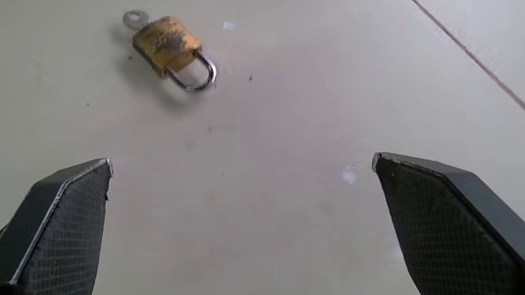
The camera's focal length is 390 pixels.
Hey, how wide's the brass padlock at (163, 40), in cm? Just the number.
2.4
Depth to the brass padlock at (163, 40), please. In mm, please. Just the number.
182
